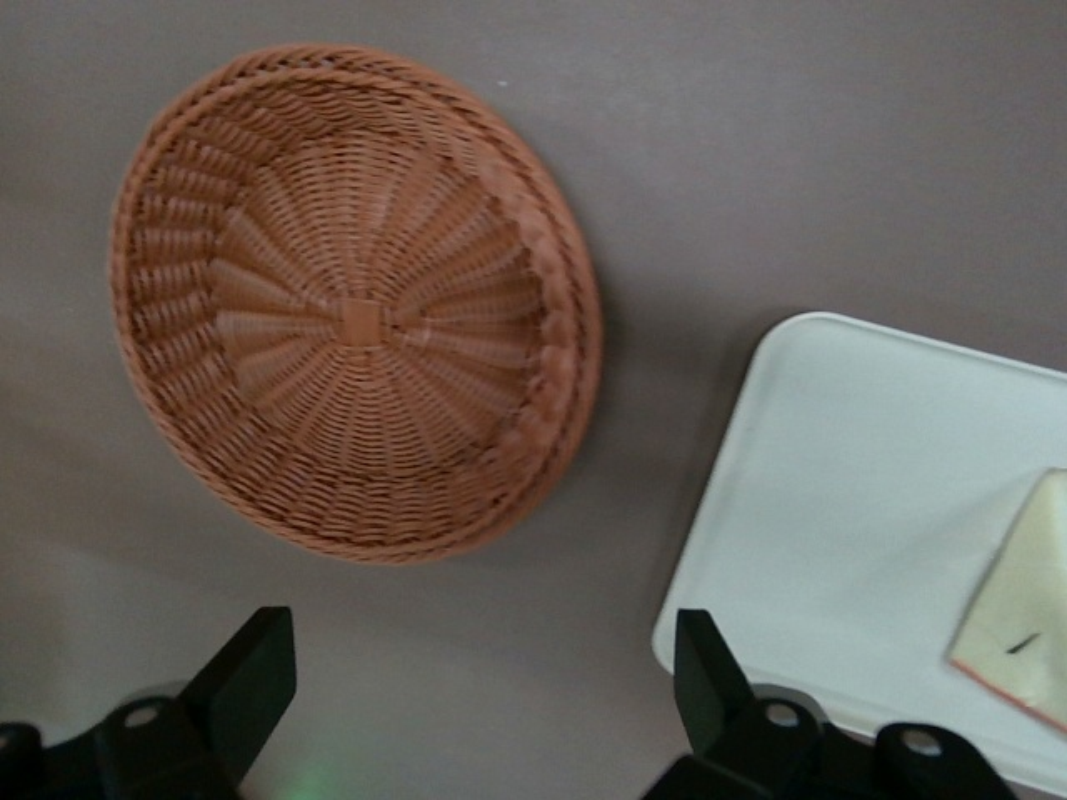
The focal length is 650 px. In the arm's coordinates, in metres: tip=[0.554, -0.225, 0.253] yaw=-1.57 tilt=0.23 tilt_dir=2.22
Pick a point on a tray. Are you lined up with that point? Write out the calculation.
Tray: pixel (851, 484)
Where the gripper would land: (580, 397)
Offset right in the picture ≈ 0.161 m
Offset up in the picture ≈ -0.063 m
Picture right, in the arm's axes = (cos(yaw), sin(yaw)) = (cos(-1.57), sin(-1.57)) = (0.001, -1.000)
Picture up, in the arm's axes = (-sin(yaw), cos(yaw)) = (1.000, 0.001)
Move = offset right × picture right + offset up × picture up = 0.161 × (0.001, -1.000) + (-0.063) × (1.000, 0.001) = (-0.063, -0.161) m
Goal = tip + move = (0.554, -0.225) + (-0.063, -0.161) = (0.491, -0.386) m
Length of the move = √((-0.063)² + (-0.161)²) = 0.173 m
Lined up (within 0.02 m)? 0.173 ≥ 0.02, so no
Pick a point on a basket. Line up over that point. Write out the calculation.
Basket: pixel (350, 300)
Where the gripper would land: (580, 397)
Offset right in the picture ≈ -0.148 m
Offset up in the picture ≈ 0.044 m
Picture right, in the arm's axes = (cos(yaw), sin(yaw)) = (cos(-1.57), sin(-1.57)) = (0.001, -1.000)
Picture up, in the arm's axes = (-sin(yaw), cos(yaw)) = (1.000, 0.001)
Move = offset right × picture right + offset up × picture up = -0.148 × (0.001, -1.000) + 0.044 × (1.000, 0.001) = (0.044, 0.148) m
Goal = tip + move = (0.554, -0.225) + (0.044, 0.148) = (0.598, -0.077) m
Length of the move = √(0.044² + 0.148²) = 0.154 m
Lined up to begin with (within 0.02 m)? 0.154 ≥ 0.02, so no
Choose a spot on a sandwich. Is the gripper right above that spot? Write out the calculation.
Sandwich: pixel (1017, 600)
Where the gripper would land: (580, 397)
Offset right in the picture ≈ 0.268 m
Offset up in the picture ≈ -0.135 m
Picture right, in the arm's axes = (cos(yaw), sin(yaw)) = (cos(-1.57), sin(-1.57)) = (0.001, -1.000)
Picture up, in the arm's axes = (-sin(yaw), cos(yaw)) = (1.000, 0.001)
Move = offset right × picture right + offset up × picture up = 0.268 × (0.001, -1.000) + (-0.135) × (1.000, 0.001) = (-0.135, -0.268) m
Goal = tip + move = (0.554, -0.225) + (-0.135, -0.268) = (0.419, -0.493) m
Length of the move = √((-0.135)² + (-0.268)²) = 0.300 m
Lined up (within 0.02 m)? 0.300 ≥ 0.02, so no
